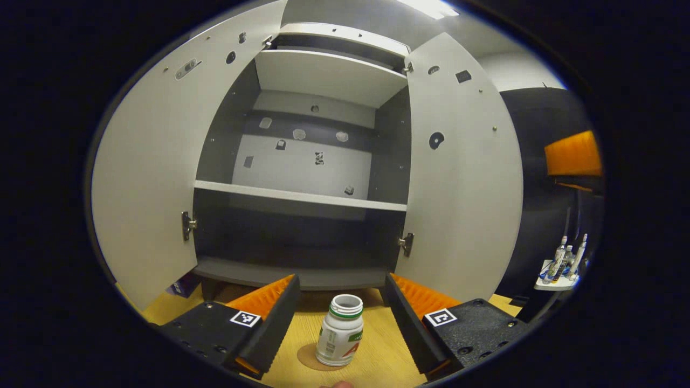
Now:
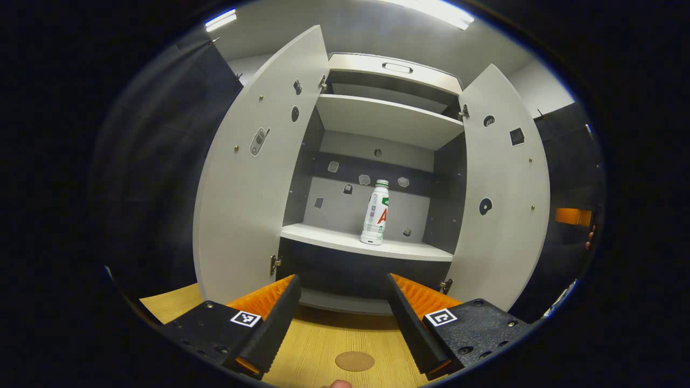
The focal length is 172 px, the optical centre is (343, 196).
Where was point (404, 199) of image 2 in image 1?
[343, 154]
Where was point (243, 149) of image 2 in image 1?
[170, 71]
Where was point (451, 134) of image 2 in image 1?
[394, 89]
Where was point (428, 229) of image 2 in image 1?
[372, 185]
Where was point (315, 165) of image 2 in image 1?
[246, 122]
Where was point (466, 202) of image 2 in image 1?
[412, 142]
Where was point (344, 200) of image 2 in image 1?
[277, 157]
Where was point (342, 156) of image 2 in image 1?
[276, 112]
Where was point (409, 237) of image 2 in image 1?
[352, 196]
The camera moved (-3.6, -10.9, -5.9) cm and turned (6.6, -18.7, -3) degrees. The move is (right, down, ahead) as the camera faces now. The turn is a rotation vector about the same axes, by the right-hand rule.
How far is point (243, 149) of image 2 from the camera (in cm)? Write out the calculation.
Same point in image 1: (170, 71)
Lens distortion: too large to triangulate
Depth by eye ≈ 20.0 cm
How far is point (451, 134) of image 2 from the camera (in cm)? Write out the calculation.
Same point in image 1: (394, 89)
Lens distortion: too large to triangulate
Depth by eye ≈ 48.0 cm
